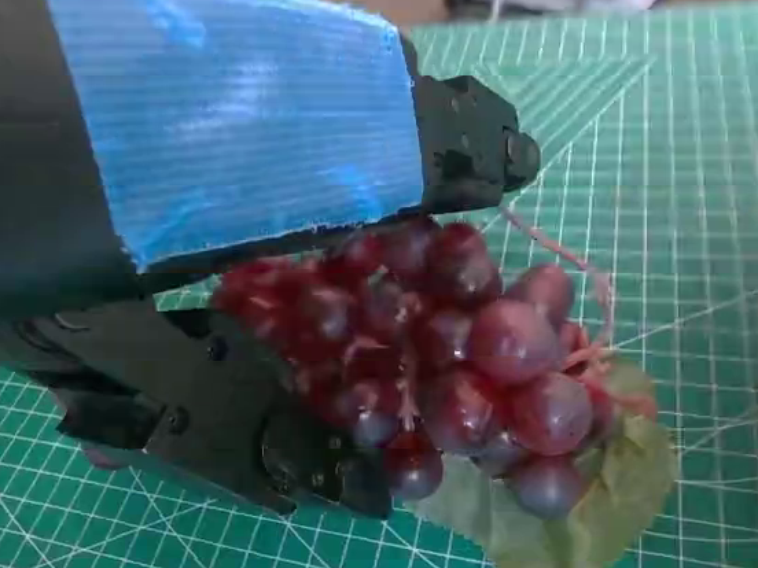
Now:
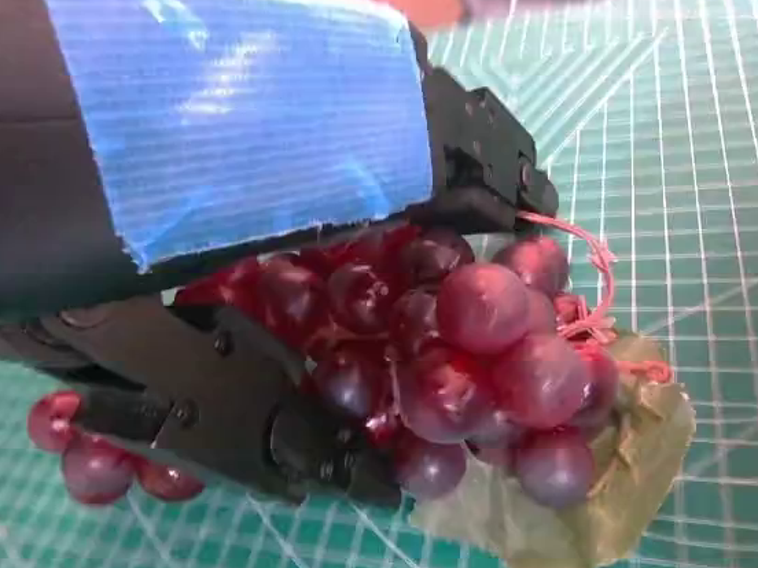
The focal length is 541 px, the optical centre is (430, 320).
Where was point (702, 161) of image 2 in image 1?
[681, 190]
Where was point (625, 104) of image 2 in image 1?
[615, 126]
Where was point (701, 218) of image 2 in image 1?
[677, 244]
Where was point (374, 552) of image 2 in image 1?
[369, 530]
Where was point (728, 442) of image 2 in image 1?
[686, 448]
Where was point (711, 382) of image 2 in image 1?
[676, 393]
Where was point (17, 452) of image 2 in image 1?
[13, 417]
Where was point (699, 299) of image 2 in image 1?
[671, 318]
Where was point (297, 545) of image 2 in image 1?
[296, 524]
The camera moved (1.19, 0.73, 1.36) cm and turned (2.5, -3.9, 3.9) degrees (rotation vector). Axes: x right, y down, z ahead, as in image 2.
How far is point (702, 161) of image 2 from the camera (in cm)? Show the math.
Same point in image 1: (681, 190)
Lens distortion: small
Corrected for the turn = (681, 190) rotated by (-2.5, 3.9, -3.9) degrees = (715, 192)
Parallax in y = 192 - 161 = 31 px
Pixels from centre = 192 - 320 = -128 px
Depth = (focal length · move down - pixels from centre · move ahead) / parallax = (541 · 0.73 - (-128) · 1.36) / 31 = (394.93 - (-174.08)) / 31 = 569.01 / 31 = 18.4 cm
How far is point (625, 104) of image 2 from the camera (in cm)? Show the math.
Same point in image 1: (615, 126)
Lens distortion: small
Corrected for the turn = (615, 126) rotated by (-2.5, 3.9, -3.9) degrees = (641, 134)
Parallax in y = 134 - 104 = 30 px
Pixels from centre = 134 - 320 = -186 px
Depth = (focal length · move down - pixels from centre · move ahead) / parallax = (541 · 0.73 - (-186) · 1.36) / 30 = (394.93 - (-252.96)) / 30 = 647.89 / 30 = 21.6 cm
